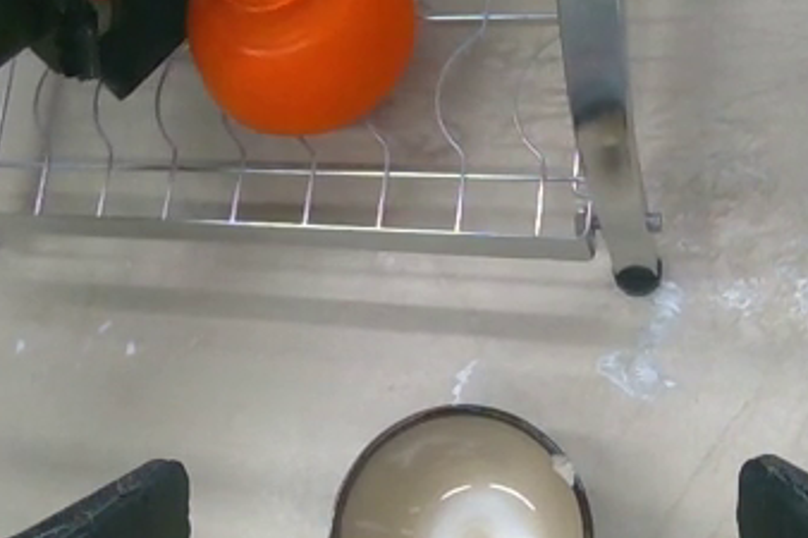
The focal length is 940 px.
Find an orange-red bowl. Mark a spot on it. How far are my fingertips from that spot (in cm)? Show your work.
Where the fingertips would meet: pixel (461, 476), depth ≈ 15.0 cm
Orange-red bowl: pixel (300, 17), depth ≈ 41.1 cm
Ahead = object depth − fingertip depth = 41.1 − 15.0 = 26.1 cm
Right of the fingertips ≈ -7.3 cm
Down from the fingertips ≈ -17.3 cm
Straight-line distance = √(ahead² + right² + down²) = √(26.1² + (-7.3)² + (-17.3)²) = 32.2 cm
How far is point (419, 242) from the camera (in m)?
0.441
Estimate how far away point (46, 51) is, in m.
0.407
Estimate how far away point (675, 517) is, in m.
0.426
